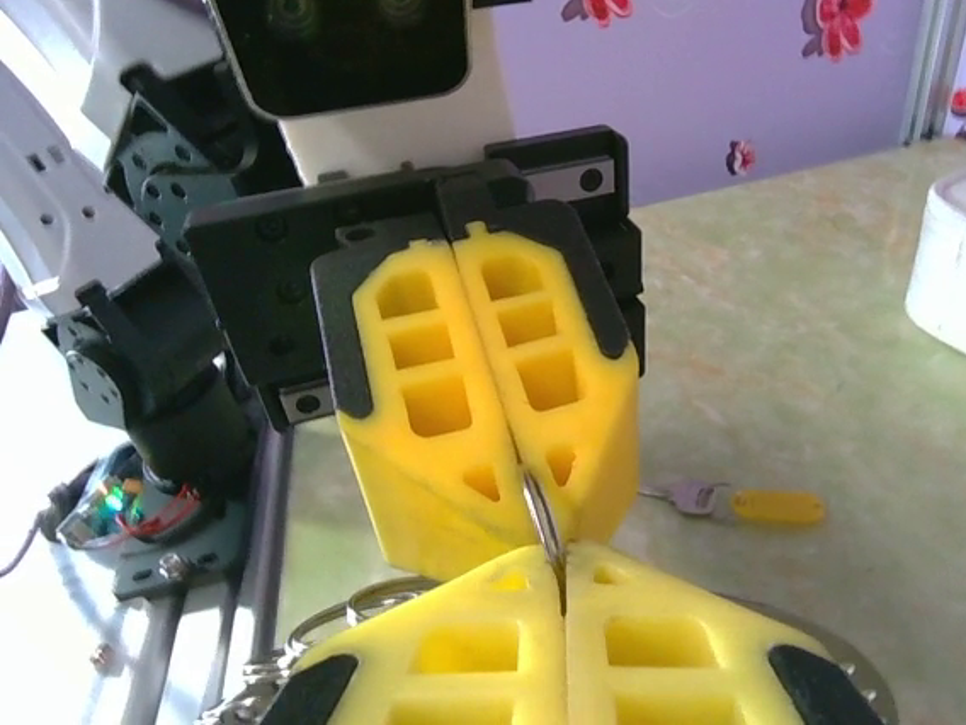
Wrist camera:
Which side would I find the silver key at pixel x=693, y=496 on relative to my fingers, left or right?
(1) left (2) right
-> 2
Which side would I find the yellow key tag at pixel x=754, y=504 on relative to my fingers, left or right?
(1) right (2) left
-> 1
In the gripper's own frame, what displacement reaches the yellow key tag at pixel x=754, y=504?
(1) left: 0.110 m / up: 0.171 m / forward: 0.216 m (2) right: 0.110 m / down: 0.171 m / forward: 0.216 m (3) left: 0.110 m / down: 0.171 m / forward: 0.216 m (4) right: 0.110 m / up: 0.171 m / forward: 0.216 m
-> 2
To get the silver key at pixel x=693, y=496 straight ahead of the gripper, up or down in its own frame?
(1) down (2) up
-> 1
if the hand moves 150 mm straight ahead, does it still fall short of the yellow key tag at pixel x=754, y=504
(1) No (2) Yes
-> 2
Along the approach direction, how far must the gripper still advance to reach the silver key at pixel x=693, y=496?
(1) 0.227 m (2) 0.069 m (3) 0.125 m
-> 1
